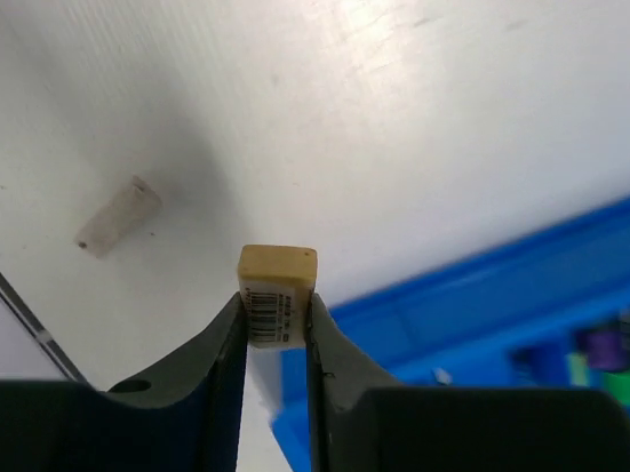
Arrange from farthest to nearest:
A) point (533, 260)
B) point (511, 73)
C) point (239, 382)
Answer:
point (533, 260) → point (511, 73) → point (239, 382)

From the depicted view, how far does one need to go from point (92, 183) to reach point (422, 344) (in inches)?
8.21

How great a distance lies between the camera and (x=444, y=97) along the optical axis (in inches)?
10.02

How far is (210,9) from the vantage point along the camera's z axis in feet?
0.738

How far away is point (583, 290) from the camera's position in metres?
0.235

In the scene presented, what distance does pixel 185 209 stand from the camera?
0.875ft

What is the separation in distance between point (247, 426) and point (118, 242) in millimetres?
221

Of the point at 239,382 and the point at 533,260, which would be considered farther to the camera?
the point at 533,260

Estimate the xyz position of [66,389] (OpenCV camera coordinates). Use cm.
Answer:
(-1.8, 1.1, 3.2)

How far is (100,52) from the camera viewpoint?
0.747 ft

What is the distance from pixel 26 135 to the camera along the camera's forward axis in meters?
0.241

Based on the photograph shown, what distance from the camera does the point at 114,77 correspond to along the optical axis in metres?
0.233

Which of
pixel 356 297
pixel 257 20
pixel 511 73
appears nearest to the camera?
pixel 257 20

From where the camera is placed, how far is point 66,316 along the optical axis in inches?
11.40

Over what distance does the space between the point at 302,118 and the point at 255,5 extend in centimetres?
6.1

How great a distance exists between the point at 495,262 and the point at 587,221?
0.209 ft

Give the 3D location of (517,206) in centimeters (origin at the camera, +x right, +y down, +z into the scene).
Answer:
(12.7, -1.9, 28.6)

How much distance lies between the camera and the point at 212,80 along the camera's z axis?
0.239 meters

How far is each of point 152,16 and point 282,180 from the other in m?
0.108

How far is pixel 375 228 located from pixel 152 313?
0.518ft

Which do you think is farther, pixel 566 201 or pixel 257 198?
pixel 566 201

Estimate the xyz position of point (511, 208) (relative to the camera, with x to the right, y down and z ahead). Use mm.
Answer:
(124, -17, 287)
